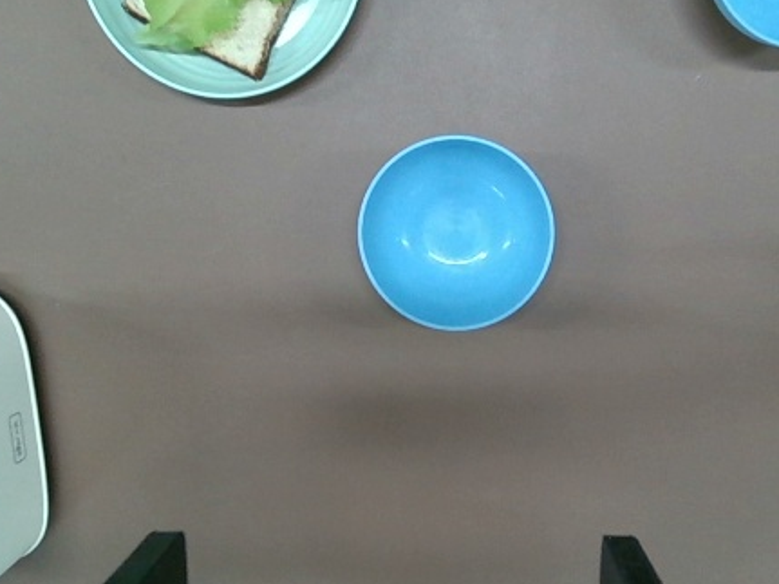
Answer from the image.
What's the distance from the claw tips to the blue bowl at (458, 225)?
0.383 m

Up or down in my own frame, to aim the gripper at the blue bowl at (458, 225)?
up

